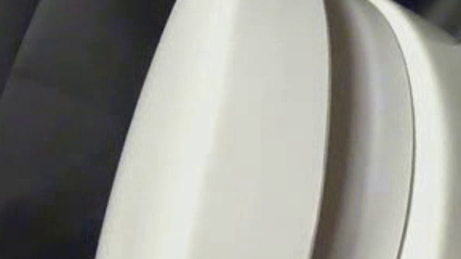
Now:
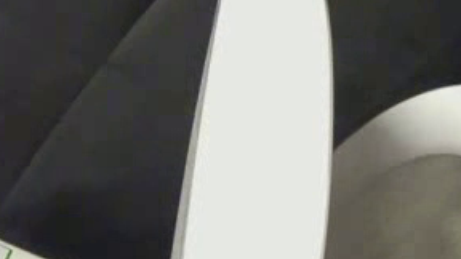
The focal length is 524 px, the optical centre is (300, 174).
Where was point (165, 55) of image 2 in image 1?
[65, 51]
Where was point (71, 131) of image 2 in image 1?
[2, 145]
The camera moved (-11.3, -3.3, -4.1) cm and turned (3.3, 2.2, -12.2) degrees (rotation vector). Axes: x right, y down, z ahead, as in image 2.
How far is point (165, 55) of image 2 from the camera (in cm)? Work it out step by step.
Match in image 1: (65, 51)
Lens distortion: too large to triangulate
Depth by eye ~ 68.0 cm
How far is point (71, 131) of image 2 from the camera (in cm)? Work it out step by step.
Match in image 1: (2, 145)
Lens distortion: too large to triangulate
Depth by eye ~ 71.4 cm
